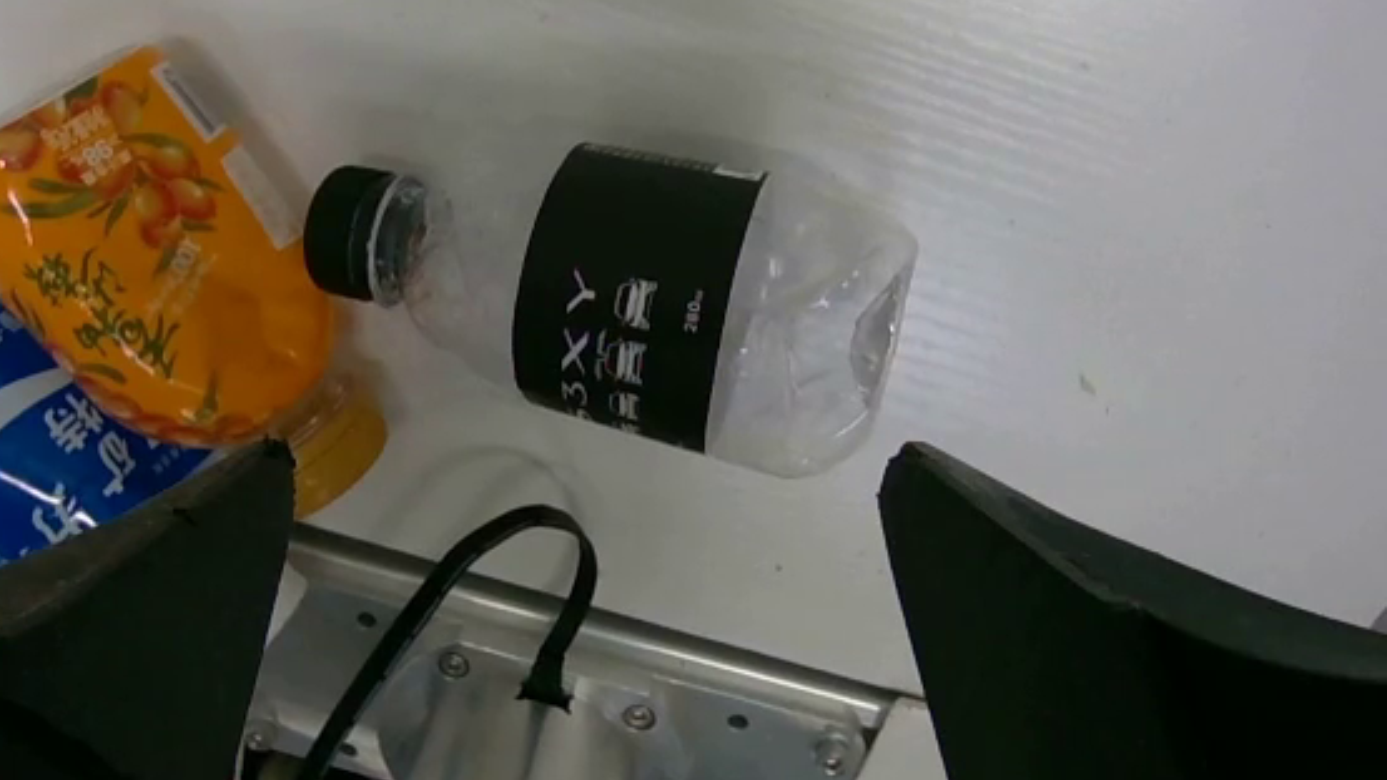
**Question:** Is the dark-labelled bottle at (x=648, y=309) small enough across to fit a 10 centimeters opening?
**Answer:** yes

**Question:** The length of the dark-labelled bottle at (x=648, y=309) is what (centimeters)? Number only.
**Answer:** 13.5

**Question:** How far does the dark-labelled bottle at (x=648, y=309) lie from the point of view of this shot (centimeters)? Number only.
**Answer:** 19.7

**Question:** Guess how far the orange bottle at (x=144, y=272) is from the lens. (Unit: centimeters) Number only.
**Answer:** 21.9

